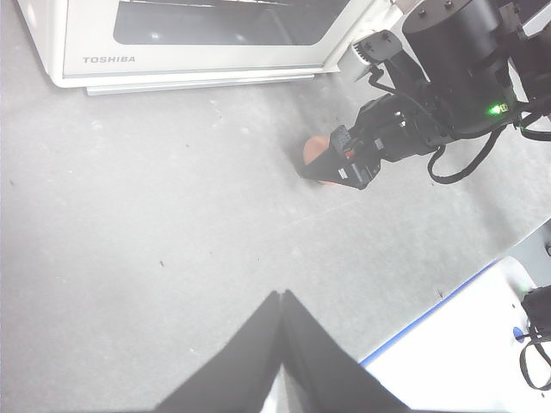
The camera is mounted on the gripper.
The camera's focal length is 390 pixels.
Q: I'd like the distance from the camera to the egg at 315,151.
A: Roughly 16.9 inches from the viewpoint.
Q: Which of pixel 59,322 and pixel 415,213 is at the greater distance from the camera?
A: It's pixel 415,213.
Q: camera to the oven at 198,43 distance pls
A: Around 13.6 inches.
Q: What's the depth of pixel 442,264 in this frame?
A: 19.0 inches from the camera.
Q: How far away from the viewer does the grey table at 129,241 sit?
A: Approximately 12.4 inches.
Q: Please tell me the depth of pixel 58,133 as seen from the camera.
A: It's 12.8 inches away.
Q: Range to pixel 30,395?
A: The depth is 9.6 inches.
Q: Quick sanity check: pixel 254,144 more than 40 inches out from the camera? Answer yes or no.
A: No
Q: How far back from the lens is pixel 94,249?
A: Close to 11.8 inches.
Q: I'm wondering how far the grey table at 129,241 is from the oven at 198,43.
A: About 7.1 inches.
